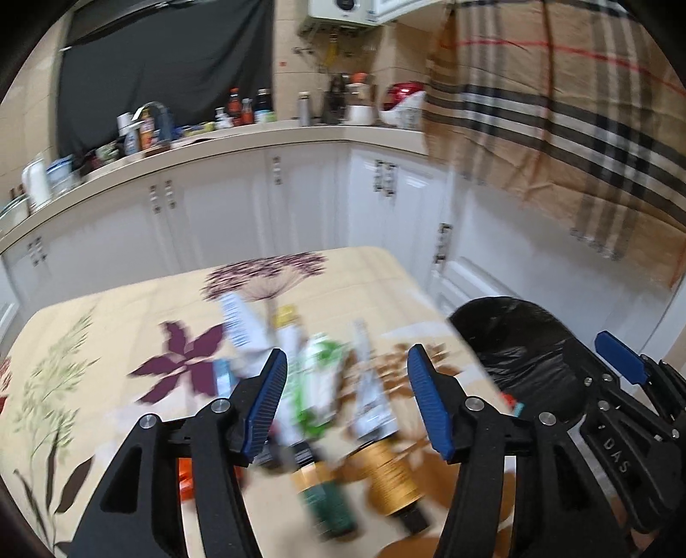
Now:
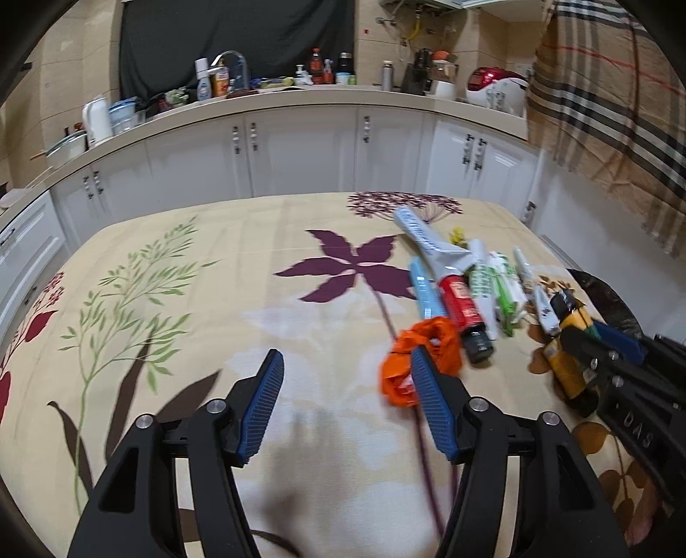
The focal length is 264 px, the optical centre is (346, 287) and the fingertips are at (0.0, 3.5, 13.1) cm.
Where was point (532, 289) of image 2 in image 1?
[359, 376]
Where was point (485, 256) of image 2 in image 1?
[296, 347]
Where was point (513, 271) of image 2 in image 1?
[335, 358]
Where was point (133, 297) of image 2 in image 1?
[50, 390]
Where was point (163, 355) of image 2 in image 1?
[66, 441]
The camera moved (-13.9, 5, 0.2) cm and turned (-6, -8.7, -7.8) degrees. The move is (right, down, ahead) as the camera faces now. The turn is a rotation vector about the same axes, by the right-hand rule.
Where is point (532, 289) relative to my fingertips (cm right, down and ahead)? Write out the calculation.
Same point in image 1: (359, 376)
Lens distortion: too large to triangulate
Depth by eye ≈ 19.9 cm
Right of the camera ≈ 17.1 cm
Down from the camera ≈ 0.1 cm
Offset = (right, down, depth) - fingertips = (17.1, 0.1, 19.9) - (0.0, 3.5, 13.1) = (17.1, -3.4, 6.8) cm
Would closing now pinch that exact spot? no
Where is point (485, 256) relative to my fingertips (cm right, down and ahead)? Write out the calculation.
Same point in image 1: (296, 347)
Lens distortion: too large to triangulate
Depth by eye ≈ 21.2 cm
Right of the camera ≈ 12.5 cm
Down from the camera ≈ -2.8 cm
Offset = (right, down, depth) - fingertips = (12.5, -2.8, 21.2) - (0.0, 3.5, 13.1) = (12.5, -6.3, 8.1) cm
Would closing now pinch that exact spot? no
